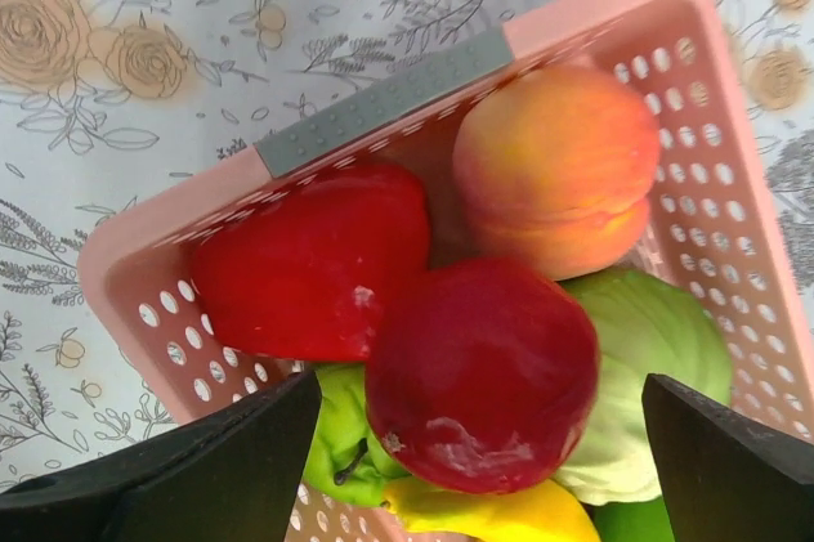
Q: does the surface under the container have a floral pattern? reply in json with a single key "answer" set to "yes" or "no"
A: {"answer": "yes"}
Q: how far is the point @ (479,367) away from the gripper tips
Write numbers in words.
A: One centimetre
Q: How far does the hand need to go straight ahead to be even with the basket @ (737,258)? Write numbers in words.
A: Seven centimetres
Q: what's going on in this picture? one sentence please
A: a gripper with two dark fingers is reaching over a pink plastic basket of colorful fruits and vegetables, sitting on a floral-patterned surface.
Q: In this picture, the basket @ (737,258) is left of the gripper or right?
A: Right
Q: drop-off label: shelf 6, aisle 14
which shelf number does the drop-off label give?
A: shelf 6
